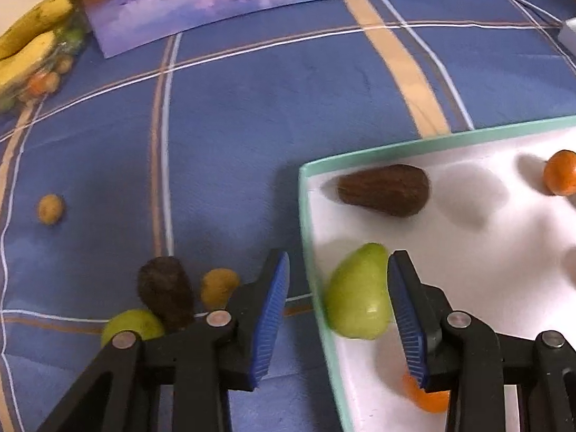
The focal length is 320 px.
Of the two ends of the x-interval covering the dark fruit seen at (165,292) and the dark brown avocado, which, left or right, is set by the dark fruit seen at (165,292)? Answer in JSON.
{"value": "left"}
From the camera's view, would pushing the dark brown avocado on its right side make it slide toward the dark fruit seen at (165,292)? Answer in JSON.
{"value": "yes"}
Suppose you tipped the photo onto its side so its top edge faced right. Which of the green fruit seen at (359,300) or the dark brown avocado would sit nearer the left edge? Answer in JSON.
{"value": "the green fruit"}
